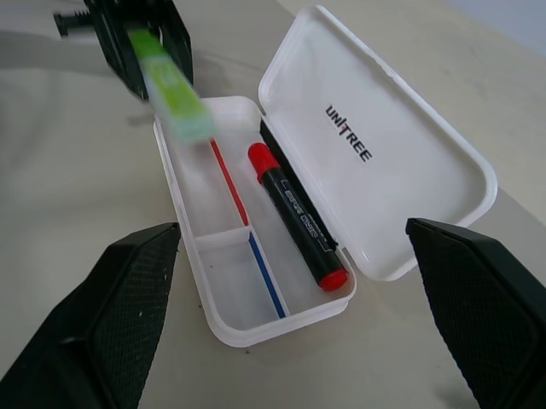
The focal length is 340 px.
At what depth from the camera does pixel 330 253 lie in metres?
0.202

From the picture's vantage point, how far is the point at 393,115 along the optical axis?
0.615 feet

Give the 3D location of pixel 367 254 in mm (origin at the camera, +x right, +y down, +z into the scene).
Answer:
(62, 31, 210)

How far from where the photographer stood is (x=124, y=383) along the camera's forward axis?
64mm

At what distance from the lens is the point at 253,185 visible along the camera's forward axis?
0.259m

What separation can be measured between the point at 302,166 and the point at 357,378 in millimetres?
146

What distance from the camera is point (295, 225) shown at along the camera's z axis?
0.215m

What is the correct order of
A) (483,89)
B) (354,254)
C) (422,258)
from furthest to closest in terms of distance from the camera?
(483,89), (354,254), (422,258)

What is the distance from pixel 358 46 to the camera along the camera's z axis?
20.4 centimetres

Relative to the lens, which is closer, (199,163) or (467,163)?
(467,163)

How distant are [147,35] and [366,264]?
21.8 centimetres

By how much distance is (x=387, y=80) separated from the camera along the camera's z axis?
18.8cm

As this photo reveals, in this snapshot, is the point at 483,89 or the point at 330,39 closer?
the point at 330,39

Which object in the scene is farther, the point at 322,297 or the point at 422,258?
the point at 322,297

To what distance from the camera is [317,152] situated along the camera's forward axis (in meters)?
0.244

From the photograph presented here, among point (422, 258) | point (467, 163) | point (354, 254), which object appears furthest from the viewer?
point (354, 254)

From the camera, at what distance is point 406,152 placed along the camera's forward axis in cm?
18.3

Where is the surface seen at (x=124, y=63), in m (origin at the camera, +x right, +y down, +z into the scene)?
(-0.088, -0.086, 0.204)

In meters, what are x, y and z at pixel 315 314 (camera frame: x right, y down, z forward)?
(0.026, 0.062, 0.187)

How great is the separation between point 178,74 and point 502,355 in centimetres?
22.0

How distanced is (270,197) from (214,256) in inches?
2.28

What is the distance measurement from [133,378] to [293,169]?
193 millimetres
